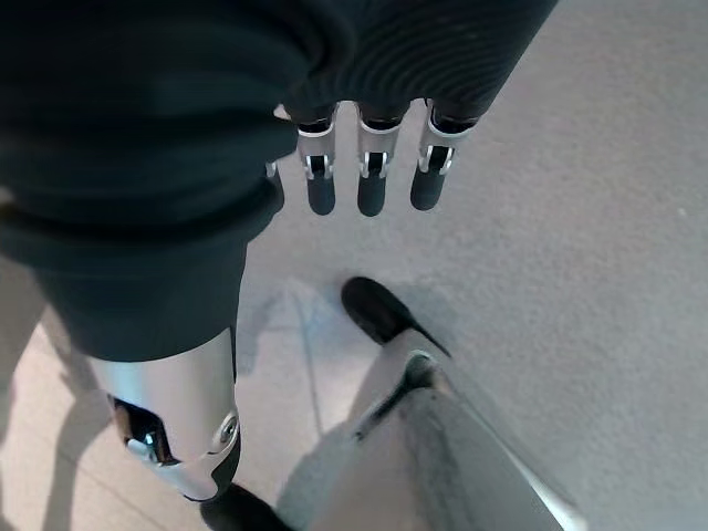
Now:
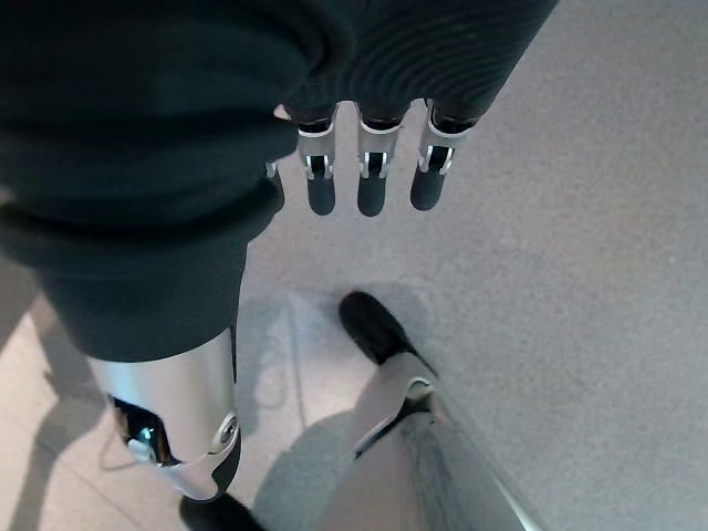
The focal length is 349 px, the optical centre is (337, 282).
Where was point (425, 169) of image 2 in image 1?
on the gripper
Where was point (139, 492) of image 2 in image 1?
[160, 496]
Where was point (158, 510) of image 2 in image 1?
[179, 512]
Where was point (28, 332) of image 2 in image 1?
[41, 343]
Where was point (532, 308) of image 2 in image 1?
[540, 276]
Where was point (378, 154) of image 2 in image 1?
on the gripper
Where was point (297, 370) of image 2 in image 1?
[305, 360]
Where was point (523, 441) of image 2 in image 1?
[544, 415]
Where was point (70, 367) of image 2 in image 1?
[85, 376]
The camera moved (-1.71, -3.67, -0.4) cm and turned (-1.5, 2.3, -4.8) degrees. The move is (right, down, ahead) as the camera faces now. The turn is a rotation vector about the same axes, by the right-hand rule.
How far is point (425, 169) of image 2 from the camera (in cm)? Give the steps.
Same point in image 1: it moves with the camera, so can't triangulate
Depth by eye ≈ 17.1 cm
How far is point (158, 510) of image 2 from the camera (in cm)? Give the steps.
Same point in image 1: (179, 512)
Lens distortion: small
Corrected for the turn = (179, 512) rotated by (1.5, -2.3, 4.8) degrees = (146, 489)
Disparity in y = 489 - 510 = -21 px
Pixels from centre = 489 - 282 = 207 px
Depth = (focal length · move down - pixels from centre · move ahead) / disparity = (349 · (-3.67) - 207 · (-0.4)) / (-21) = (-1280.83 - (-82.8)) / (-21) = -1198.03 / (-21) = 57.0 cm
